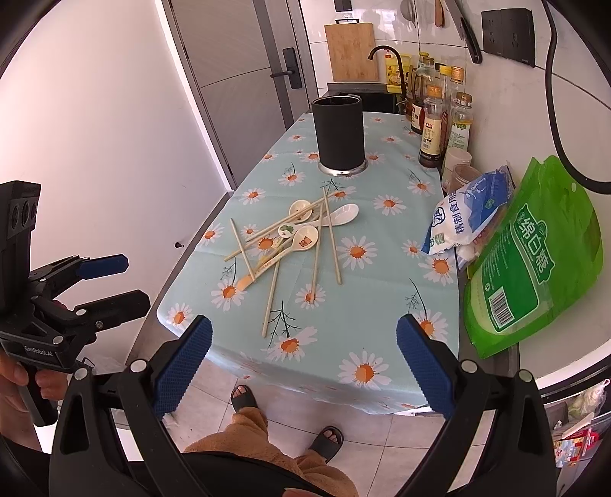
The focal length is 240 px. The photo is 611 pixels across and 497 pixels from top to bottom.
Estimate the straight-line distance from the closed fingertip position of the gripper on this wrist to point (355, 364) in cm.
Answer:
16.9

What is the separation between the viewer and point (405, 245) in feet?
1.143

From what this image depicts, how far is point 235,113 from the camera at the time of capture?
4.633 feet

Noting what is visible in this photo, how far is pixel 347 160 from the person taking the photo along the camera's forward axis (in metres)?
0.475

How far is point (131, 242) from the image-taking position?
3.996 feet

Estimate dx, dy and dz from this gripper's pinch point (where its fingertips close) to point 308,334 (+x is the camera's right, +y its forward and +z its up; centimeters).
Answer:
(0.6, 16.1, -6.7)

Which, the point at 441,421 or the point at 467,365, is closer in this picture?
the point at 467,365

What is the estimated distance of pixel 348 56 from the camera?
899 millimetres

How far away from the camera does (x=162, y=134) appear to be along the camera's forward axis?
4.081 feet

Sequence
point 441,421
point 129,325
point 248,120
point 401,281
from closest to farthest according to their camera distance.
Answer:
point 401,281 → point 441,421 → point 129,325 → point 248,120

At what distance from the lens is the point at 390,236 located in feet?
1.202

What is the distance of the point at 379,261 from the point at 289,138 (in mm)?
533

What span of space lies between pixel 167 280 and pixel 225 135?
119.1 cm

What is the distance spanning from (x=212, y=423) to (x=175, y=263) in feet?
3.860

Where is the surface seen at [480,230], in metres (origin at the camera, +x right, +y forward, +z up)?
(0.236, 0.245, 0.031)

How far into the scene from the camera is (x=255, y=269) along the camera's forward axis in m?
0.357

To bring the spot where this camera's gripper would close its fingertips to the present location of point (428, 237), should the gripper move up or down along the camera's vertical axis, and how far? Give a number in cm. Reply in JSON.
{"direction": "up", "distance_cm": 6.4}

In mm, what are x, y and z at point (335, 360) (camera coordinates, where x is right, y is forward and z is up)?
(39, 262, -128)

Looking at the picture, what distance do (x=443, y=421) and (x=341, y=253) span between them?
3.503 feet

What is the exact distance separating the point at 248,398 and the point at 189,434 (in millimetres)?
482

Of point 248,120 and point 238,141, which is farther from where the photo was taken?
point 238,141

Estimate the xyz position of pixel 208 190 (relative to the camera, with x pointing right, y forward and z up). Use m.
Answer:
(-0.798, 1.823, 0.539)

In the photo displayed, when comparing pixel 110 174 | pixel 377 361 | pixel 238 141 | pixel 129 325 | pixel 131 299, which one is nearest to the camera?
pixel 131 299

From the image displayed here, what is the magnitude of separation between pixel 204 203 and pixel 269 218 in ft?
5.252

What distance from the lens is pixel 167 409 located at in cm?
6.2

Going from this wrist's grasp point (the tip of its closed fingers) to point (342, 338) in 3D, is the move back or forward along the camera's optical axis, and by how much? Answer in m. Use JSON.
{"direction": "forward", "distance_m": 0.149}

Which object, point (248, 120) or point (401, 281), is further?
point (248, 120)
